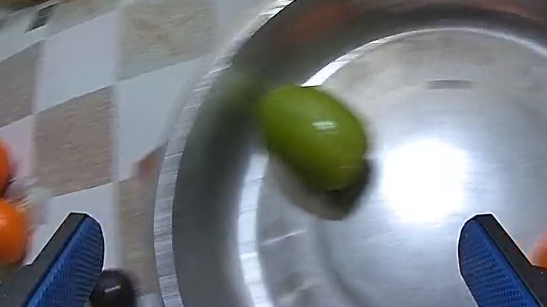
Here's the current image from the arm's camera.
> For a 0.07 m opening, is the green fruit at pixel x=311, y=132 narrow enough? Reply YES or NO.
YES.
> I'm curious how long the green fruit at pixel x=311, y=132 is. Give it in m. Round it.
I'd put the green fruit at pixel x=311, y=132 at 0.05 m.
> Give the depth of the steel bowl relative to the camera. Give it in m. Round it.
Approximately 0.19 m.
